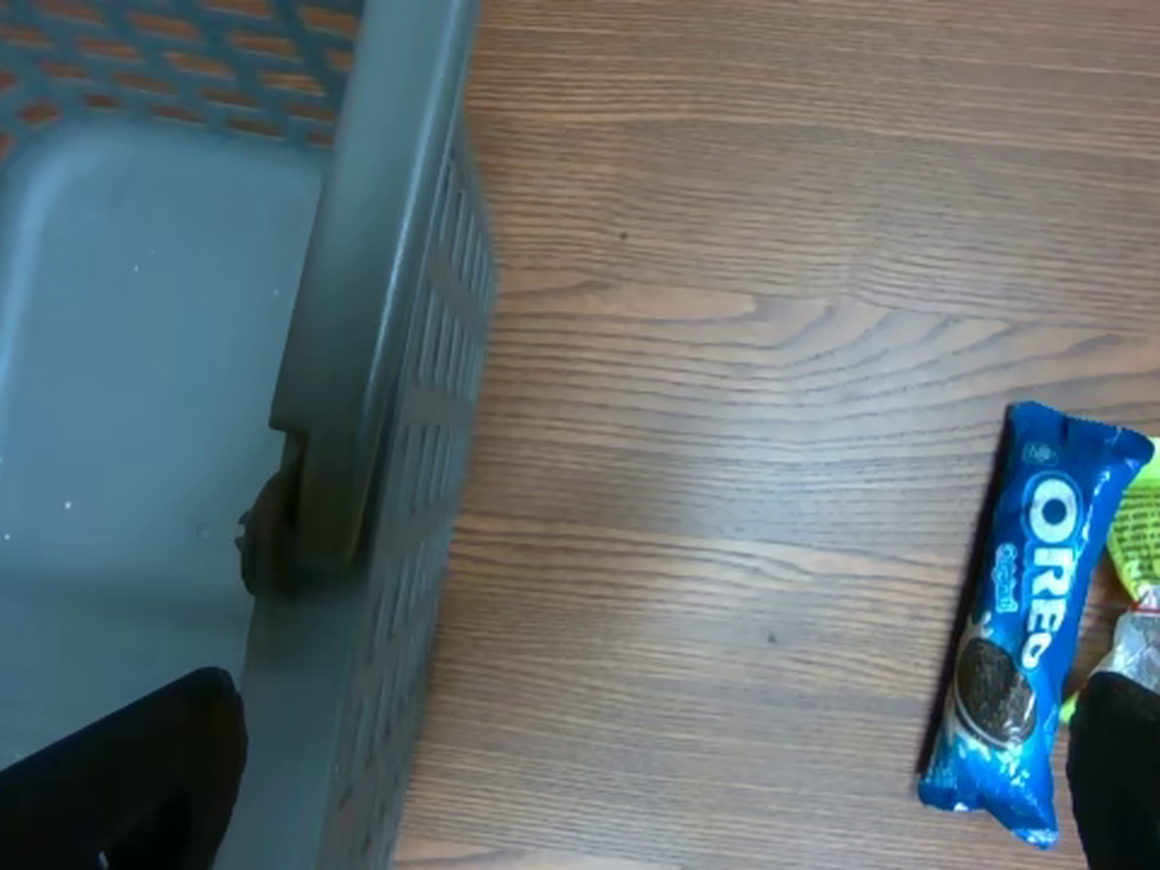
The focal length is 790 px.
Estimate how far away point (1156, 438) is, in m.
0.383
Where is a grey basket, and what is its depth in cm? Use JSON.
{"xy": [184, 252], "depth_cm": 38.2}
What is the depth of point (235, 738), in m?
0.094
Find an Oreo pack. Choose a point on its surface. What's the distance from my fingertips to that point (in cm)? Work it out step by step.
Where the fingertips would meet: pixel (638, 714), depth ≈ 9.5 cm
Oreo pack: pixel (1074, 457), depth ≈ 36.4 cm
Ahead = object depth - fingertip depth = 36.4 - 9.5 = 26.9 cm
Right of the fingertips ≈ 20.0 cm
Down from the fingertips ≈ -2.4 cm
Distance = sqrt(ahead^2 + right^2 + down^2) = sqrt(26.9^2 + 20.0^2 + (-2.4)^2) = 33.6 cm
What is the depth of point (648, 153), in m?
0.393
